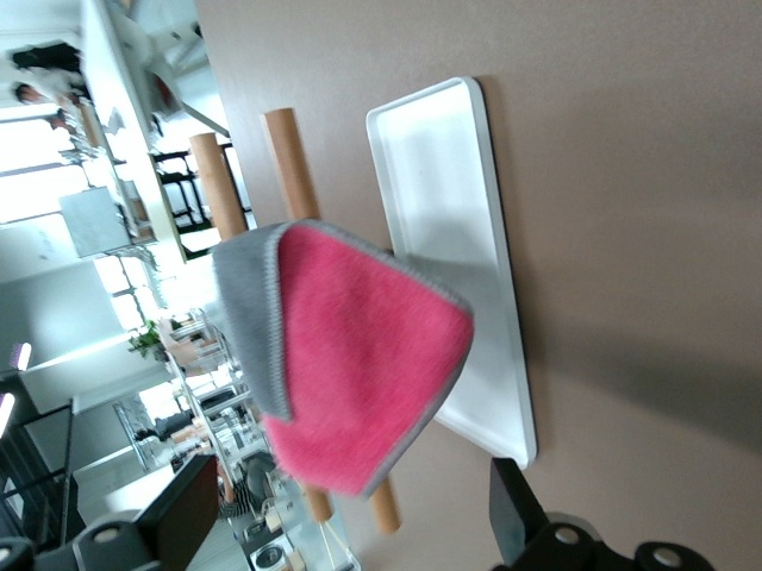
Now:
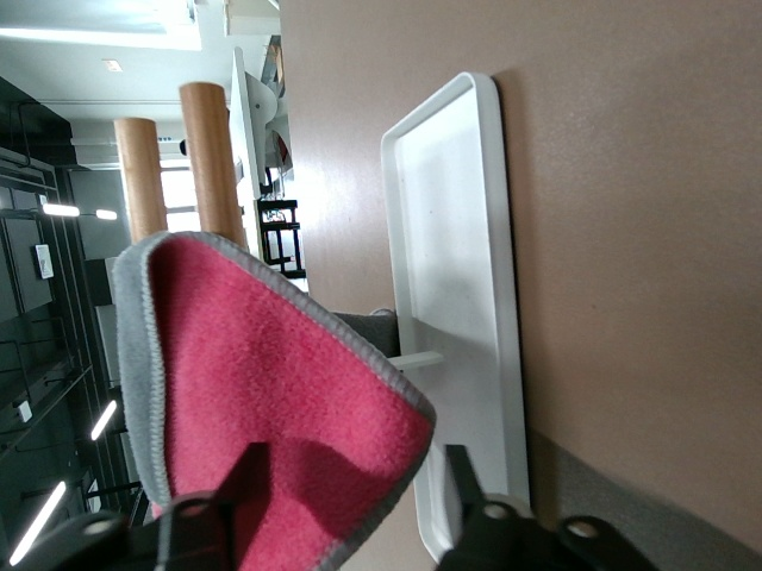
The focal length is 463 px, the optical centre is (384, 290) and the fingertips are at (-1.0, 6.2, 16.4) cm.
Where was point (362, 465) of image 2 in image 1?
[437, 354]
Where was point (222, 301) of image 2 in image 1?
[326, 265]
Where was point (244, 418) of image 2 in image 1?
[348, 341]
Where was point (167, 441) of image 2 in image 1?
[286, 370]
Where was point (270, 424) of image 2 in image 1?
[367, 341]
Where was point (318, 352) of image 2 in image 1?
[396, 288]
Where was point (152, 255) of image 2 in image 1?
[279, 242]
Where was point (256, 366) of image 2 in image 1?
[354, 305]
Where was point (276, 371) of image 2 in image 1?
[367, 306]
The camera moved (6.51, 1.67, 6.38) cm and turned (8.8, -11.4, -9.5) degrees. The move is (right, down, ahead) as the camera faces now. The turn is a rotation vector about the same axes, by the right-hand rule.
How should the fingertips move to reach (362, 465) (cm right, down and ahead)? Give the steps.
Match in image 1: (437, 354)
Lens distortion: small
Without the rotation = (437, 354) rotated by (-8.8, 11.4, 9.5) degrees = (519, 450)
Parallax in x = 519 - 362 = 157 px
Pixels from centre = 519 - 384 = 135 px
Depth = (focal length * move right - pixels from centre * move ahead) / parallax = (463 * 6.51 - 135 * 6.38) / 157 = (3014.13 - 861.3) / 157 = 2152.83 / 157 = 13.7 cm
Right of the camera = (x - centre x) * depth / focal length = (362 - 384) * 13.7 / 463 = -0.7 cm
Down from the camera = (y - centre y) * depth / focal length = (465 - 290) * 13.7 / 463 = 5.2 cm
From the fingertips = (right, down, depth) - fingertips = (-0.7, 5.2, 13.7) - (-1.0, 6.2, 16.4) = (0.3, -1.0, -2.7) cm
Between the fingers? maybe
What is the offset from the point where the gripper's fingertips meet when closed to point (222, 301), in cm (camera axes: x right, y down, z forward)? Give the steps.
Match in image 1: (326, 265)
Lens distortion: small
Without the rotation = (326, 265) rotated by (-8.8, 11.4, 9.5) degrees = (417, 335)
Parallax in x = 417 - 222 = 195 px
Pixels from centre = 417 - 384 = 33 px
Depth = (focal length * move right - pixels from centre * move ahead) / parallax = (463 * 6.51 - 33 * 6.38) / 195 = (3014.13 - 210.54) / 195 = 2803.59 / 195 = 14.4 cm
Right of the camera = (x - centre x) * depth / focal length = (222 - 384) * 14.4 / 463 = -5.0 cm
Down from the camera = (y - centre y) * depth / focal length = (301 - 290) * 14.4 / 463 = 0.3 cm
From the fingertips = (right, down, depth) - fingertips = (-5.0, 0.3, 14.4) - (-1.0, 6.2, 16.4) = (-4.0, -5.9, -2.0) cm
Between the fingers? no
